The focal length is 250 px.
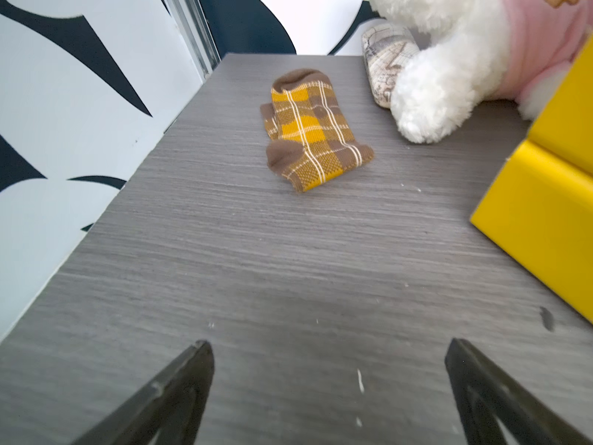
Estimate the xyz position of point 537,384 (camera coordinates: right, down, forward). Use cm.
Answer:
(13.3, 8.4, 12.4)

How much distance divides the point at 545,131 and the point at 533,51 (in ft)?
0.499

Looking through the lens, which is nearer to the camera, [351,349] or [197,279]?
[351,349]

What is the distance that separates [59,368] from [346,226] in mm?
205

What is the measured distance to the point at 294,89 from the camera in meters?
0.291

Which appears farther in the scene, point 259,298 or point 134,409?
point 259,298

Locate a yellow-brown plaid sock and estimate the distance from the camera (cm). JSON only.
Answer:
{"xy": [310, 130], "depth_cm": 24.0}

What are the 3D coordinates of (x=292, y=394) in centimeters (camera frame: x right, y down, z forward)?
(-0.1, 9.1, 14.4)

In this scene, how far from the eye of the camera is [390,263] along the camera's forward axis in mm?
174

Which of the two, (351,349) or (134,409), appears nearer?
(134,409)

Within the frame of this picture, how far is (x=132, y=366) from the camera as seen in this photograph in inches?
6.68

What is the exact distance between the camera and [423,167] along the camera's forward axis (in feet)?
0.702

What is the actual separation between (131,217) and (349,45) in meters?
0.354

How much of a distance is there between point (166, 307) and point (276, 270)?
7.8 centimetres

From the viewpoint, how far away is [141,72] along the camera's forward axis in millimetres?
357

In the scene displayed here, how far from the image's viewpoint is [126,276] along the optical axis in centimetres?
20.7

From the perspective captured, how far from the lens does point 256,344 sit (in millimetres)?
162

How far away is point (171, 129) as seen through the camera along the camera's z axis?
0.305 metres
